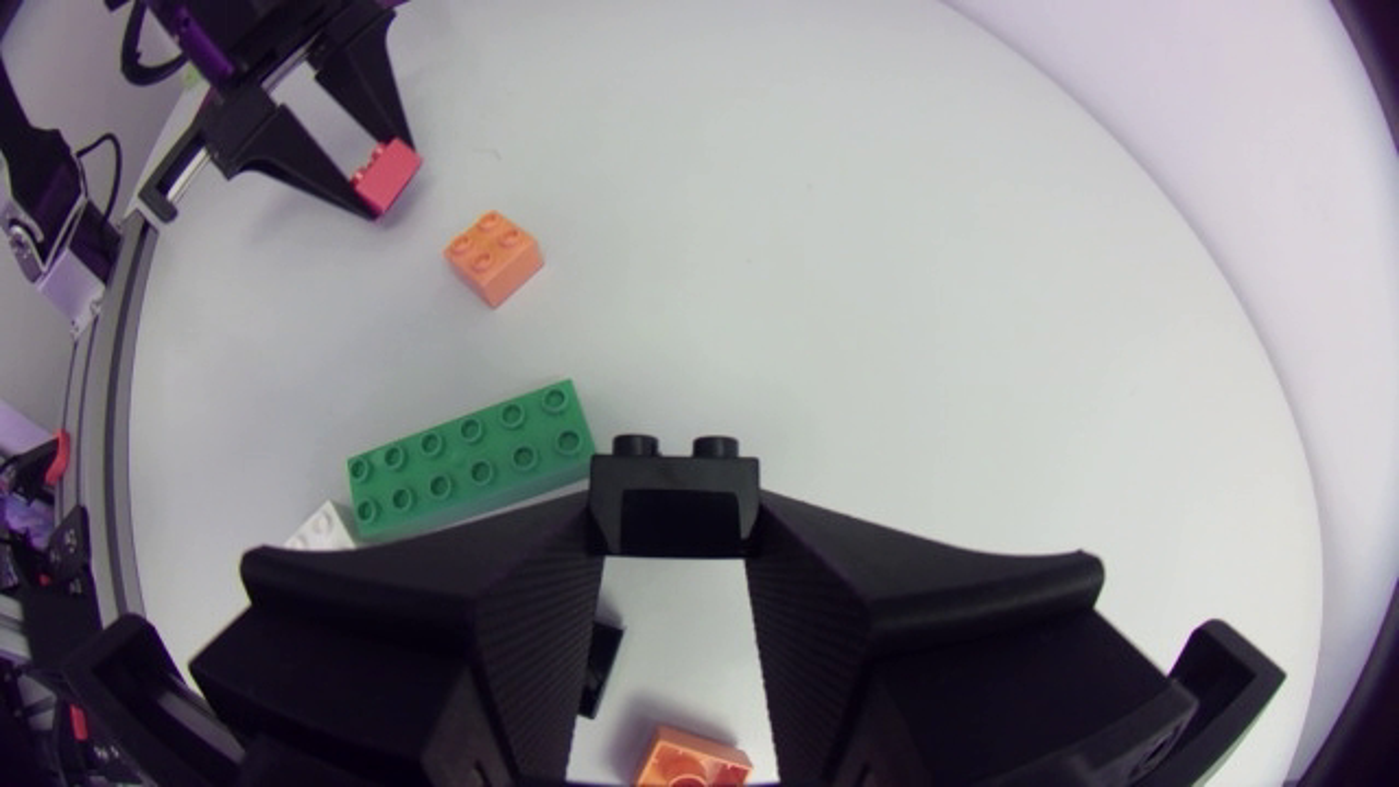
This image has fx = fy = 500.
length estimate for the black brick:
0.034 meters
